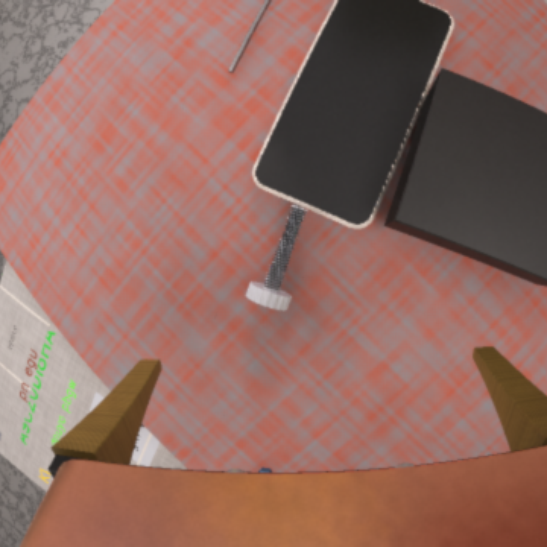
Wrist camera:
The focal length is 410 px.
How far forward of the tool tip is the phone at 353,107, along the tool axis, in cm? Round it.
That'd be 13 centimetres.
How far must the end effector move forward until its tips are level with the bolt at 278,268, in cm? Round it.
9 centimetres.
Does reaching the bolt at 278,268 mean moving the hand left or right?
The answer is left.
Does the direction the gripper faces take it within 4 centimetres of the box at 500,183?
No.
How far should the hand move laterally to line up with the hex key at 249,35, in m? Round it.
0.04 metres to the left.
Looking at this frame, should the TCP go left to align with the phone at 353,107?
No.
